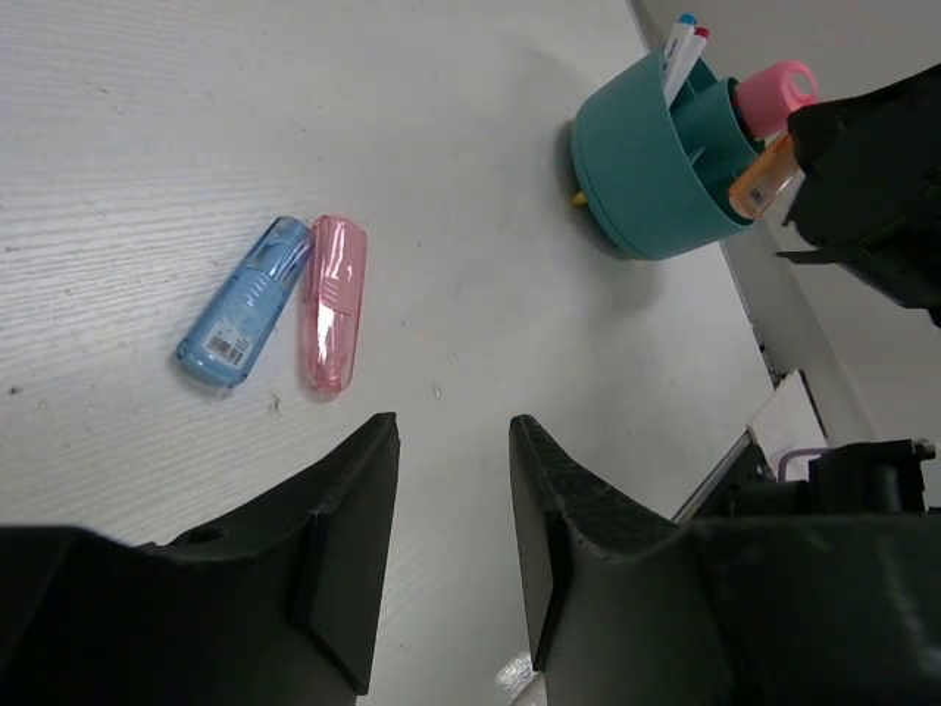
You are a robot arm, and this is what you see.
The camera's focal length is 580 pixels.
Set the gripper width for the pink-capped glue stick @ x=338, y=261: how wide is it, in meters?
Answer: 0.025 meters
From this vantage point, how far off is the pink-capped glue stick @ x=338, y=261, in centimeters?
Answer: 26.7 centimeters
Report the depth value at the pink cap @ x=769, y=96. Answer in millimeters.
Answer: 374 millimeters
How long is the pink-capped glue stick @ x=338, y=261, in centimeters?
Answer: 8.6 centimeters
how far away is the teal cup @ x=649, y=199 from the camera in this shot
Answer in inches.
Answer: 15.7 inches
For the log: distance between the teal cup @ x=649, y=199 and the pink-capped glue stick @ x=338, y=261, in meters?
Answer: 0.235 meters
